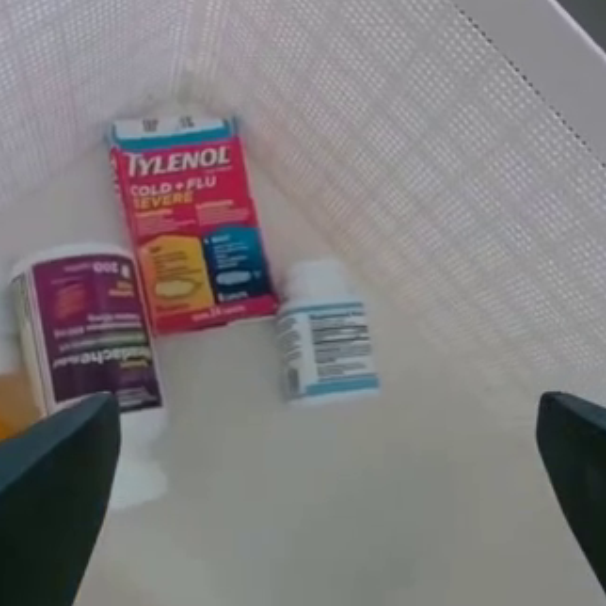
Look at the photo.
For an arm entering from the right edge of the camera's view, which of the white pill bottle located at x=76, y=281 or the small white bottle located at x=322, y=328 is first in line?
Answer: the small white bottle
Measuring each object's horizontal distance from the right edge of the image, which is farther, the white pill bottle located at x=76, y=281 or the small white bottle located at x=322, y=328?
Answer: the white pill bottle
